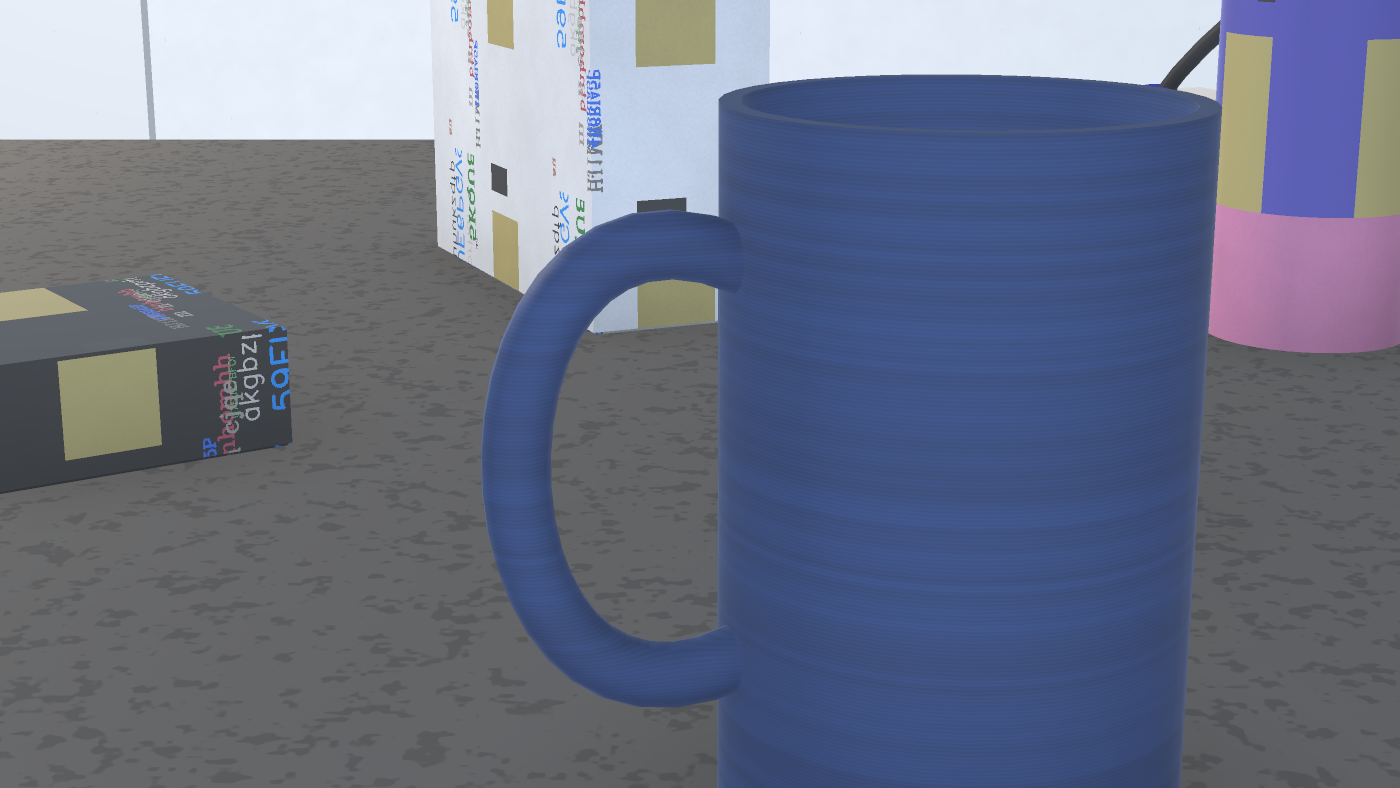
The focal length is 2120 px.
Q1. Which is the far one, the spot at (96,55) or the mug near (913,432)?
A1. Probably the spot at (96,55).

Q2. What's the depth of the spot at (174,81) in this frame? Round it.
A2. 355cm.

Q3. I want to know how far the spot at (992,70) is from the camera. Round it.
A3. It's roughly 372cm from the lens.

Q4. What distance is the spot at (1173,677) from the camera at? Round it.
A4. Close to 31cm.

Q5. quick q: the spot at (84,525) under 20cm from the cam? Return a boolean.
A5. false

